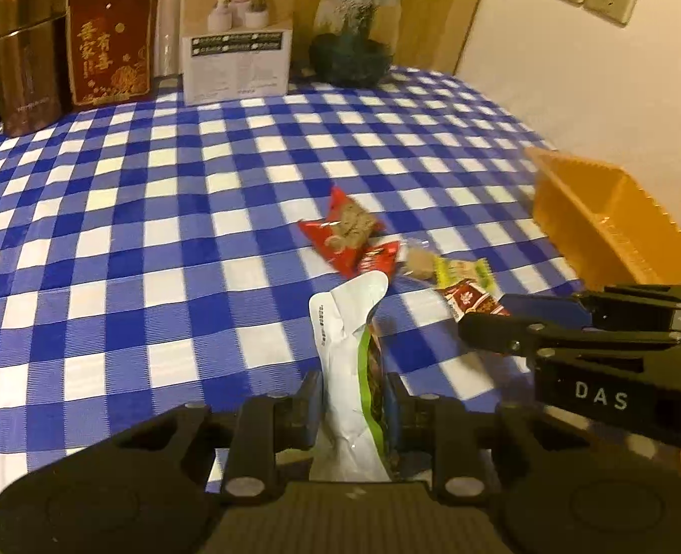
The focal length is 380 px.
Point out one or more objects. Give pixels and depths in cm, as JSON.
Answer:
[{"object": "candy", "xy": [471, 300], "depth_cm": 19.6}]

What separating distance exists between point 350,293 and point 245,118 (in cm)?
30.5

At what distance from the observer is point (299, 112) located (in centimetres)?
41.1

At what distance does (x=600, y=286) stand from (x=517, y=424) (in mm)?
261

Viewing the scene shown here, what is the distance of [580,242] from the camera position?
10.95 inches

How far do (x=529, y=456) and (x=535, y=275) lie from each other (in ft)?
0.851

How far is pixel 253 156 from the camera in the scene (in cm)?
33.7

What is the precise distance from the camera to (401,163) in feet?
1.213

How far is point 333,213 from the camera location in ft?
0.850

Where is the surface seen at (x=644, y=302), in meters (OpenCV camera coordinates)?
(0.147, 0.011, 0.138)

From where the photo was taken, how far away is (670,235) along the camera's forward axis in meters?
0.311

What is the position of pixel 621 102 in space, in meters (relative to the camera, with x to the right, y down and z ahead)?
(0.396, -0.253, 0.379)

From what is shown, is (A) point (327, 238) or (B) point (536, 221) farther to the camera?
(B) point (536, 221)

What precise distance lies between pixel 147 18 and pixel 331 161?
0.960 feet

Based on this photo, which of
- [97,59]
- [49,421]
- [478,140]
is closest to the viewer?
[49,421]

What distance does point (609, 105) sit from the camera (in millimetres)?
400

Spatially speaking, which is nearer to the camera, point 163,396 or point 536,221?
point 163,396

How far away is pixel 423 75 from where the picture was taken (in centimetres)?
61.3
